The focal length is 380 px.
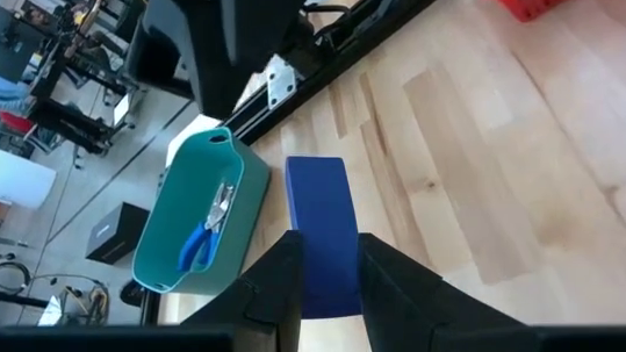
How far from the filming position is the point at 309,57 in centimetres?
46.2

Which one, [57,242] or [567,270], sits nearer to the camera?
[567,270]

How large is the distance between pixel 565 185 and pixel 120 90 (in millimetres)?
4346

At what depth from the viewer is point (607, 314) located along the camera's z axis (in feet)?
0.713

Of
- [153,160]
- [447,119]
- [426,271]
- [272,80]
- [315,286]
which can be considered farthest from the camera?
[153,160]

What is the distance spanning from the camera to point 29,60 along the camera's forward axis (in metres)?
3.365

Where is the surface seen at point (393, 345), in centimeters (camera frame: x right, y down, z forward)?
(1.6, 3.4, 7.5)

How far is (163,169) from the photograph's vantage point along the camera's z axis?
285.3cm

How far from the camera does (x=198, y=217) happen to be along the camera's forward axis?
529 mm

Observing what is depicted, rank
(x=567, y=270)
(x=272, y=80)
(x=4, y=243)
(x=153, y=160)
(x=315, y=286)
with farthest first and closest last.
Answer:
(x=4, y=243) → (x=153, y=160) → (x=272, y=80) → (x=567, y=270) → (x=315, y=286)

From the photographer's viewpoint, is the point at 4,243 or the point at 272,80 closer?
the point at 272,80

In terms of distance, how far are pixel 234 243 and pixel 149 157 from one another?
302.4cm

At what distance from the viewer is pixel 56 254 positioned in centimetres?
379.0

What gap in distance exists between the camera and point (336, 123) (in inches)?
17.52

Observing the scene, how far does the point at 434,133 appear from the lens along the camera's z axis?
1.134ft

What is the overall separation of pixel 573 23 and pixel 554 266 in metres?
0.193

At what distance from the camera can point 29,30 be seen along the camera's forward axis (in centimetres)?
336.2

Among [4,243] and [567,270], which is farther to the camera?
[4,243]

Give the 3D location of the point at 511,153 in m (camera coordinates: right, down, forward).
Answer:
(0.150, -0.017, 0.292)

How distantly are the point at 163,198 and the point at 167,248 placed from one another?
6.9 centimetres

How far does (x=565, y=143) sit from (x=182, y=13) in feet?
0.856

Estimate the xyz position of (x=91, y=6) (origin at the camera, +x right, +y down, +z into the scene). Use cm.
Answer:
(-217.9, -166.5, 357.7)

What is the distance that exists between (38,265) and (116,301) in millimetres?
2254
